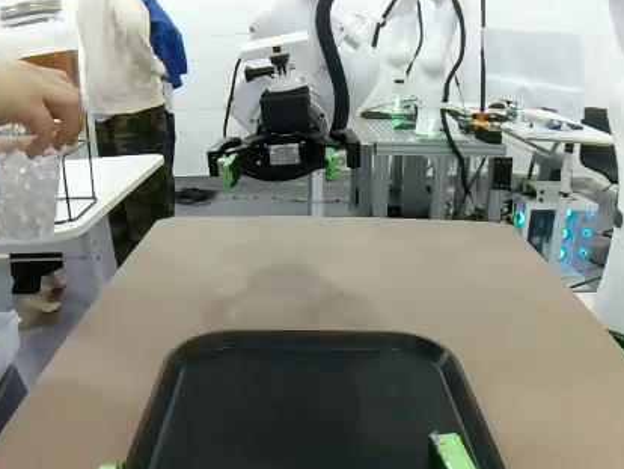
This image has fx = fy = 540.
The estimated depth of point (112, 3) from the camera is 1.95 metres.
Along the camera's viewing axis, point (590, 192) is 3.16 metres out.
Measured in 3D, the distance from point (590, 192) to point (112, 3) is 2.89 metres.
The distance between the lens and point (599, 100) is 3.72 metres.
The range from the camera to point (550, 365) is 0.50 metres.
